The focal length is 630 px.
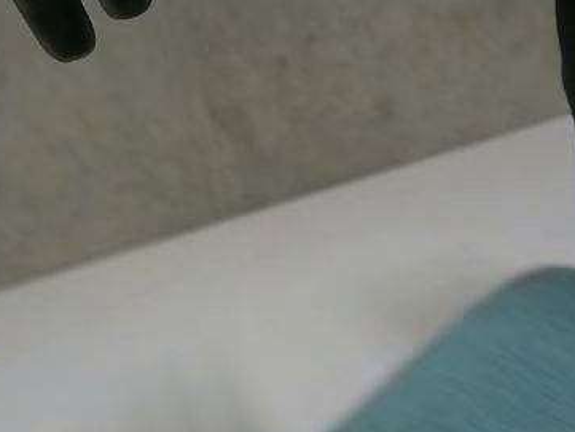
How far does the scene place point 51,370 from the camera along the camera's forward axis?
1.491ft

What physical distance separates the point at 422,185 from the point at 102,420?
15.83 inches

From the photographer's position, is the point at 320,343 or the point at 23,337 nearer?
the point at 320,343

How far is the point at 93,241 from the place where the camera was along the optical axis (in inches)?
25.36

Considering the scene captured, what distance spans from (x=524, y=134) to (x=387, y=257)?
0.37m

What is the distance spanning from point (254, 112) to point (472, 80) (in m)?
0.28

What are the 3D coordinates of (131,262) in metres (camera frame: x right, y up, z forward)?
(-0.154, -0.045, 0.628)

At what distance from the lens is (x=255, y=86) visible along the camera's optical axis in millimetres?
663

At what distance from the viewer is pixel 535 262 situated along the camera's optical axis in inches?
17.45

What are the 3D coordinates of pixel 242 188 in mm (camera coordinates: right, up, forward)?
(-48, 30, 685)

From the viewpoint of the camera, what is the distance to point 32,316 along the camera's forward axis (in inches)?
21.74

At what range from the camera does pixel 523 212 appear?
1.735ft

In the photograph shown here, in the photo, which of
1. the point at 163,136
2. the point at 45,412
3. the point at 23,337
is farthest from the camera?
the point at 163,136

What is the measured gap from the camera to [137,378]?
0.42m

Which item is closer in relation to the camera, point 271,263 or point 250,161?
point 271,263

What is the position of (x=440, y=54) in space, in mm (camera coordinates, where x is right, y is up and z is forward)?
(182, 191, 729)

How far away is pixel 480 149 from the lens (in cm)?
74.5

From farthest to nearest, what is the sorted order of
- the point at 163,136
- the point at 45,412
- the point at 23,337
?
the point at 163,136, the point at 23,337, the point at 45,412

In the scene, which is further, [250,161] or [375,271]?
[250,161]

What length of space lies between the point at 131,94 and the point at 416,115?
1.079 feet

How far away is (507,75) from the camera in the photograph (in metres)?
0.77

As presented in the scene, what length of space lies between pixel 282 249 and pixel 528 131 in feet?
1.30

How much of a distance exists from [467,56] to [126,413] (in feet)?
1.87
